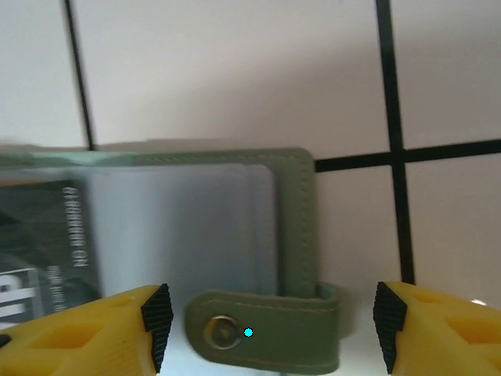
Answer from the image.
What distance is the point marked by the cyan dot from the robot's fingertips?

around 1.1cm

